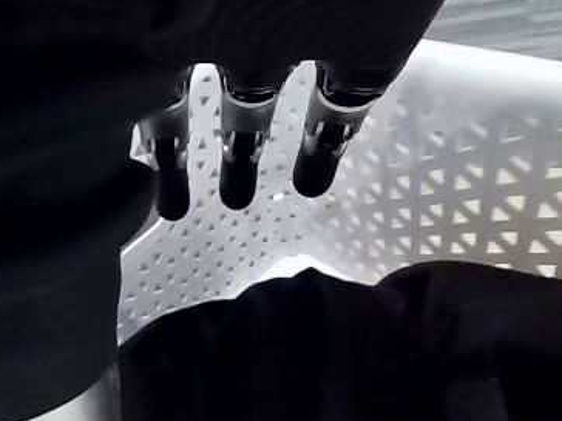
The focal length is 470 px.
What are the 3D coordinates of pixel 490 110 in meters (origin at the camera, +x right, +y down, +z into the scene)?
(0.074, -0.035, 0.184)

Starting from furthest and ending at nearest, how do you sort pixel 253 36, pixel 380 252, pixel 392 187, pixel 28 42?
pixel 380 252 → pixel 392 187 → pixel 253 36 → pixel 28 42

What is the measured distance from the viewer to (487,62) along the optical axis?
0.592ft

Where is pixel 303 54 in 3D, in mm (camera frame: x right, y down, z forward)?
(3, -22, 71)

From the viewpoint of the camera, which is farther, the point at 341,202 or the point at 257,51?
the point at 341,202

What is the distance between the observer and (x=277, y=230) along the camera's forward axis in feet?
0.99

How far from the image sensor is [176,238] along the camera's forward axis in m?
0.27

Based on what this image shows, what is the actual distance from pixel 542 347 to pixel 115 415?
0.17 metres

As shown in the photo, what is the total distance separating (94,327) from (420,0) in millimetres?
63

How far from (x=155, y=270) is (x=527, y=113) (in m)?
0.19

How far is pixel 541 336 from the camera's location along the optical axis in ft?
0.60

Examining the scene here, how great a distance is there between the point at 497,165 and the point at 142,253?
17.7 cm

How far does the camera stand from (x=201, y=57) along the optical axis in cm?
6.3

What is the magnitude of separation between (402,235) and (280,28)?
201 millimetres

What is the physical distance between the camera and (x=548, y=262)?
0.19m

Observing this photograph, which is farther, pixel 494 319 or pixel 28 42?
pixel 494 319

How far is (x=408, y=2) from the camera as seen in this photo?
70mm

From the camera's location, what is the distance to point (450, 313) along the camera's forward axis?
0.19 m

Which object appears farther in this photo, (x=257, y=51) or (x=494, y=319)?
(x=494, y=319)

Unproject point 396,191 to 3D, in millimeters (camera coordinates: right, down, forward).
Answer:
(55, -8, 242)

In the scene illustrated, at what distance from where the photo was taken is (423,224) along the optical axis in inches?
9.31

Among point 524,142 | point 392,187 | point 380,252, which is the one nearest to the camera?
point 524,142

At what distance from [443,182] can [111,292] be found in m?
0.18
